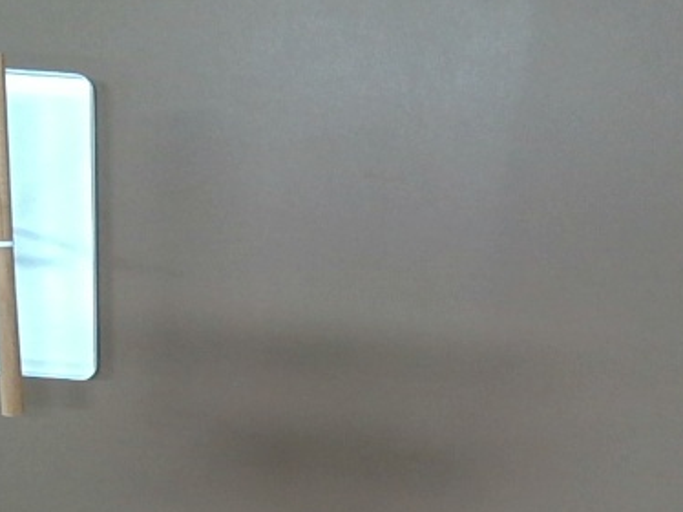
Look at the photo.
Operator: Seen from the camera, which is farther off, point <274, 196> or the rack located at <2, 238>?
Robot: Point <274, 196>
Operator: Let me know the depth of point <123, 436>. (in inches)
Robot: 23.2 inches
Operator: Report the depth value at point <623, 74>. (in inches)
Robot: 21.4 inches
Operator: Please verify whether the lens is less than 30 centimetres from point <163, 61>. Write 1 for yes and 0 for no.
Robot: 0
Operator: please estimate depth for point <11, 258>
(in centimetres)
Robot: 48.2 centimetres
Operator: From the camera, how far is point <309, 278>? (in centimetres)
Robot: 57.0 centimetres
